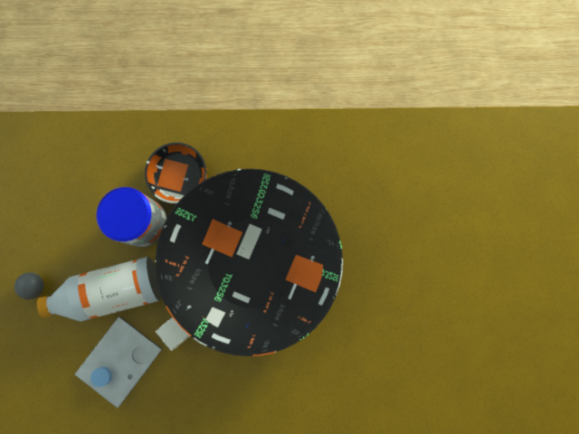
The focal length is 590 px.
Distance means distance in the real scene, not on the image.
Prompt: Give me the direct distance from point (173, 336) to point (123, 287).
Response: 10.0 centimeters.

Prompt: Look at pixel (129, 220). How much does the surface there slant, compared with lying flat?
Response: 0 deg.

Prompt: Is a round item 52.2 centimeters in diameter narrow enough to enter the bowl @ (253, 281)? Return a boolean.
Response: False

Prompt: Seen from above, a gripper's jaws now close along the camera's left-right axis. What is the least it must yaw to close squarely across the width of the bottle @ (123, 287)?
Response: 75 deg.

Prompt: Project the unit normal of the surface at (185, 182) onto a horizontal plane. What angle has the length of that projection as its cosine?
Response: 90 deg.

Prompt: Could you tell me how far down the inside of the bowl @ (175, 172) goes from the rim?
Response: 2.2 centimeters.

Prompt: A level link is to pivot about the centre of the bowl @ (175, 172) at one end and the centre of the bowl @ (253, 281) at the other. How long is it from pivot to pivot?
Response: 17.6 centimeters.

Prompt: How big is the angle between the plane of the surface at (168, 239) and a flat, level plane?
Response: 61 deg.

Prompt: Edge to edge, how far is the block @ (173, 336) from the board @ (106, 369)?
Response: 1.5 centimeters.

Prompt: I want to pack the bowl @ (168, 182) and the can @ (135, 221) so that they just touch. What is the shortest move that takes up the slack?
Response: 0.7 centimeters.

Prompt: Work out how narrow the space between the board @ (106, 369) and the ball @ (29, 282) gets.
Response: 11.1 centimeters.

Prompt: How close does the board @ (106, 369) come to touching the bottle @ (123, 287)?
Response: 1.4 centimeters.

